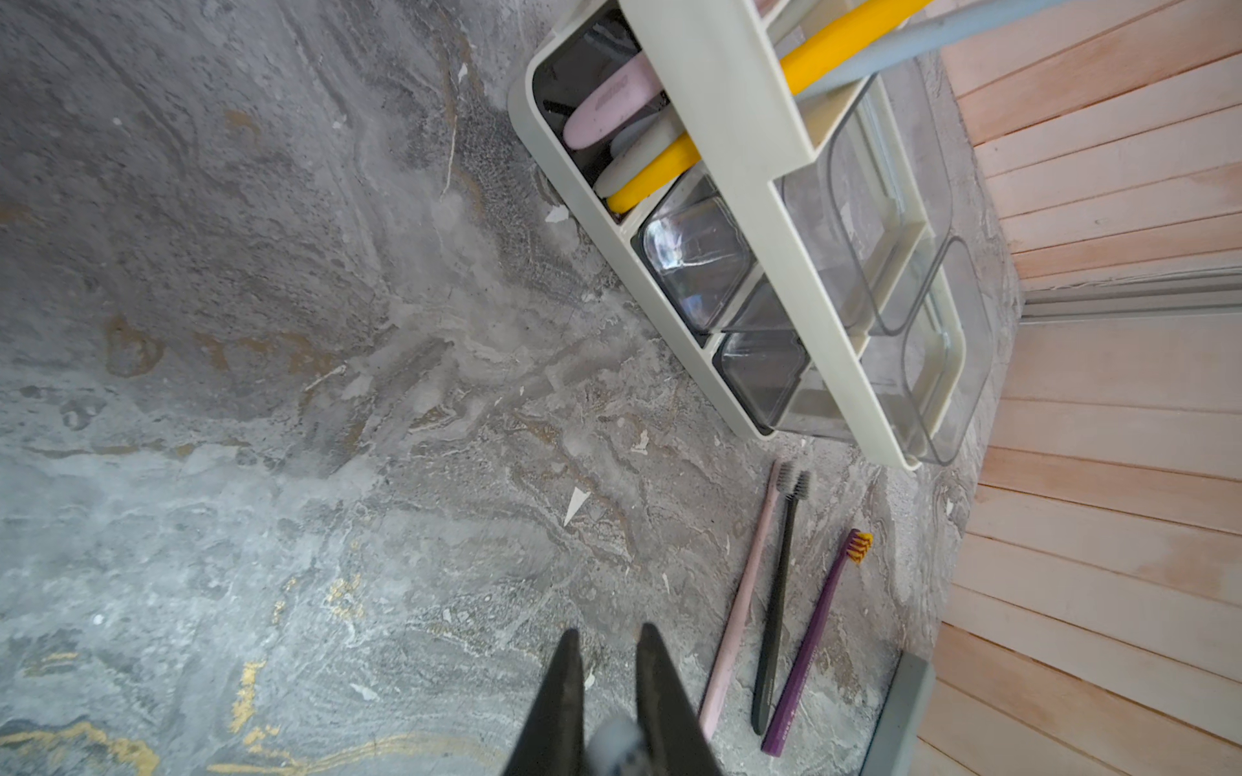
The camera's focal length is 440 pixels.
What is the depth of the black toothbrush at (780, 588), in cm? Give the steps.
Real size: about 17.7 cm
Edge pixels: (755, 732), (801, 472)
Size in the image = sqrt((801 - 755)^2 + (732 - 472)^2) = 264 px
Distance from the camera = focal length * real size / size in the image = 440 * 17.7 / 264 = 29.5 cm
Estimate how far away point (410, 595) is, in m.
0.179
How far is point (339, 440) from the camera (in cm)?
16.1
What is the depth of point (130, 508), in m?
0.132
